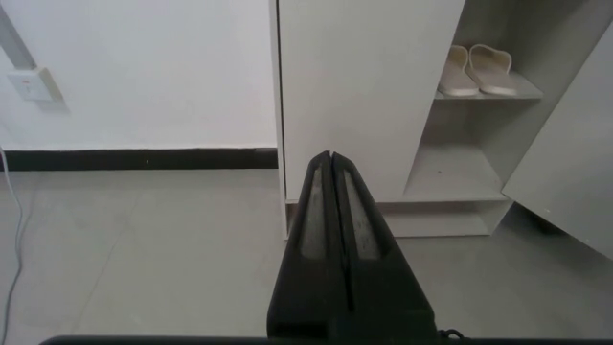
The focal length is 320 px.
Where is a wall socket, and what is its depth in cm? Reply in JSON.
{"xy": [33, 81], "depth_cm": 63.3}
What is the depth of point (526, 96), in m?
0.521
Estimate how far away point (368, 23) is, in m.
0.373
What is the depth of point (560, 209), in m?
0.531
